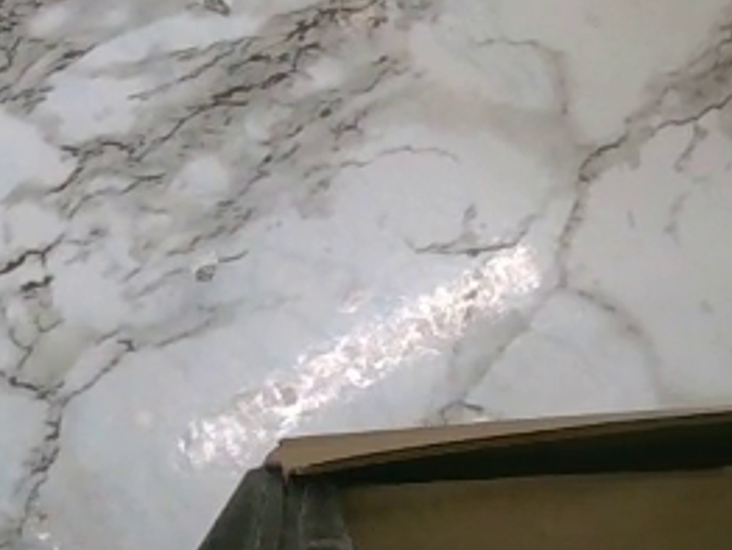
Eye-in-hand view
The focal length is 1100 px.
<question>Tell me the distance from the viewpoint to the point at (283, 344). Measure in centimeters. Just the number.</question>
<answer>24.8</answer>
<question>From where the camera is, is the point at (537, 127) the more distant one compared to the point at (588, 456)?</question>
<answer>yes</answer>
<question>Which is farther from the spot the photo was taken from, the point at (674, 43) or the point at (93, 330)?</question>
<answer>point at (674, 43)</answer>
